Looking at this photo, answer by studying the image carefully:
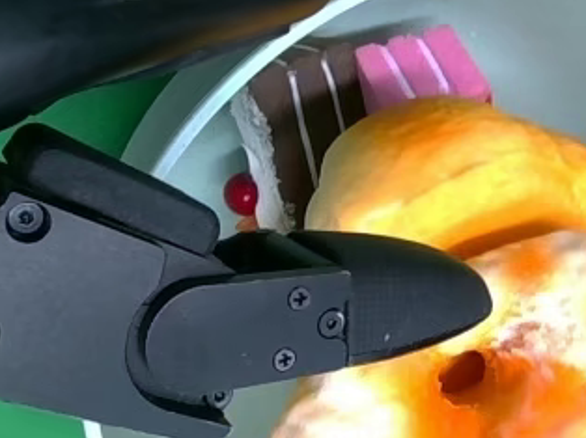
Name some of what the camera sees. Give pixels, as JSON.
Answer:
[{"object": "bread", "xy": [491, 410]}, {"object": "cake", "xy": [372, 86]}]

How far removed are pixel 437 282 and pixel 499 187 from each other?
5.3cm

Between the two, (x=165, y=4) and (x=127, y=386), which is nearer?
(x=165, y=4)

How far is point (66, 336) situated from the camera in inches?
4.17

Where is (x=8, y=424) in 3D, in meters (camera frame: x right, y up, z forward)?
(-0.104, -0.075, 0.279)

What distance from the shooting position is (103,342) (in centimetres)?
10.9

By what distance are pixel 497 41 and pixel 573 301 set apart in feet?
0.425

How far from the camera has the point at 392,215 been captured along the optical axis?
0.178m

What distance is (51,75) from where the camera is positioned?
0.076 m

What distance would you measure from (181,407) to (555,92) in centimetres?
20.2

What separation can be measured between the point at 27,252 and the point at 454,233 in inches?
4.29

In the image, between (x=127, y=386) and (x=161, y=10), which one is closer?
(x=161, y=10)

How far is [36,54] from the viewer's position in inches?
2.87

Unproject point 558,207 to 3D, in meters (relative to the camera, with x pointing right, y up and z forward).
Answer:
(0.069, 0.003, 0.185)

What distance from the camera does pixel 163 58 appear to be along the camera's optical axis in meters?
0.087

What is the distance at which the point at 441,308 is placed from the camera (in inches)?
5.46

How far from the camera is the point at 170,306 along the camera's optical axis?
11.1 cm
